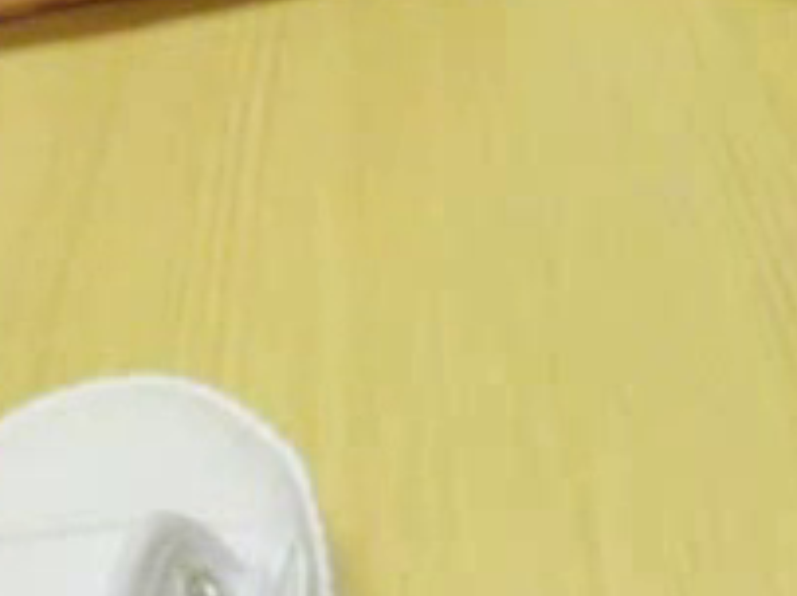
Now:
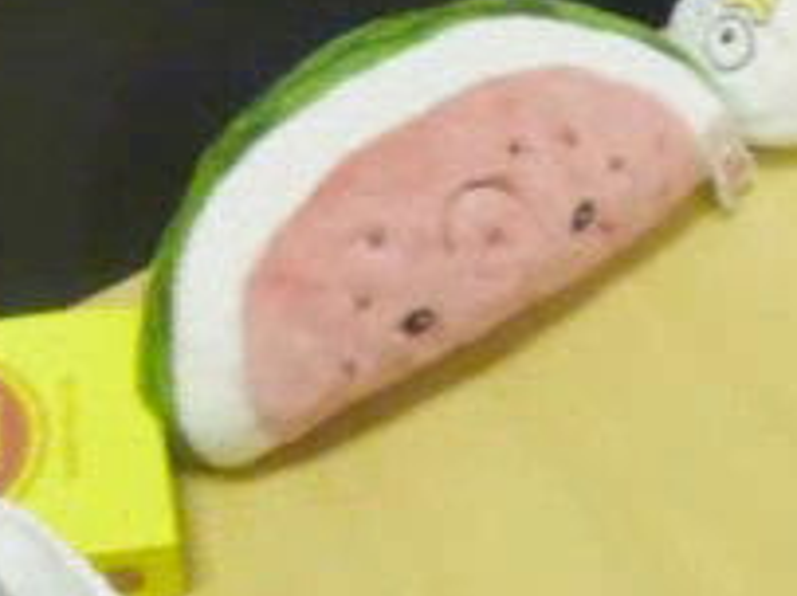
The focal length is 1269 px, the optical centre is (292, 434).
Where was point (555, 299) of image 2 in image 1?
out of view
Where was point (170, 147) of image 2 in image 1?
out of view
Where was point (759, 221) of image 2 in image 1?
out of view
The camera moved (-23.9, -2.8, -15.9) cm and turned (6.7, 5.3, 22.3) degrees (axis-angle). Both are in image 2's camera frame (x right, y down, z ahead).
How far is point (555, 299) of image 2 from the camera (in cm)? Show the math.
In image 1: out of view, so can't triangulate
Estimated depth ≈ 56.9 cm
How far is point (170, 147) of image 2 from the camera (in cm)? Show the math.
In image 1: out of view, so can't triangulate
Estimated depth ≈ 75.9 cm
